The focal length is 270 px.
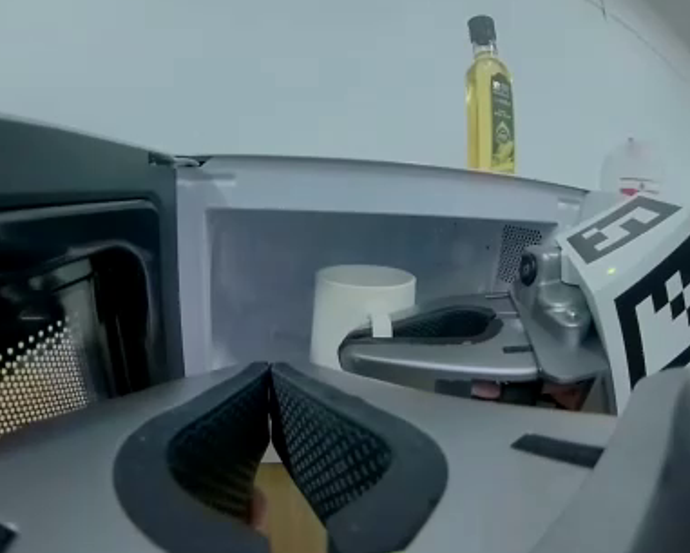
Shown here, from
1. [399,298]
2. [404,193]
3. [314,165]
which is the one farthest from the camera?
[399,298]

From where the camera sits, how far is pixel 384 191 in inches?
6.34

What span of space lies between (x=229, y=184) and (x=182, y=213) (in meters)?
0.032

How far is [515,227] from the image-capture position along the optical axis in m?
0.259

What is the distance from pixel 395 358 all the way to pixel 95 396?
0.467ft

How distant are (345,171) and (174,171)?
9.3 cm

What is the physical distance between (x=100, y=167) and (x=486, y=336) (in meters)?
0.193

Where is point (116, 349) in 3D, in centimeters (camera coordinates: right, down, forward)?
(-9.6, 3.6, 9.2)

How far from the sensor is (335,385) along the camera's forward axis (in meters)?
0.093

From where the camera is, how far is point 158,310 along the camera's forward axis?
11.0 centimetres

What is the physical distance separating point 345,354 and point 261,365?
66mm

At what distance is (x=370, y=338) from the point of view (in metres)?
0.168

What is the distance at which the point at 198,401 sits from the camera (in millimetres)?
71

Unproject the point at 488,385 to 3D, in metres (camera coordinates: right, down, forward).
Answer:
(0.073, 0.055, 0.138)

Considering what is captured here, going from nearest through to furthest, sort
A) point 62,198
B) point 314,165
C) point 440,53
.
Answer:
point 62,198 < point 314,165 < point 440,53

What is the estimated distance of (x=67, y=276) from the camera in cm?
6.0

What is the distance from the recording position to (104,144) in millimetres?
56

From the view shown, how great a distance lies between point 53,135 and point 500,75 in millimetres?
387

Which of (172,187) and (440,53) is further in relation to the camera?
(440,53)

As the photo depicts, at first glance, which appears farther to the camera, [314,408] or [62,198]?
[314,408]

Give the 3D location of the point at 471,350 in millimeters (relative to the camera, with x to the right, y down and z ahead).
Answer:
(66, 39, 145)

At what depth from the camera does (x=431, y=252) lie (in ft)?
1.268

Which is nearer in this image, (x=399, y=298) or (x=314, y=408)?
(x=314, y=408)
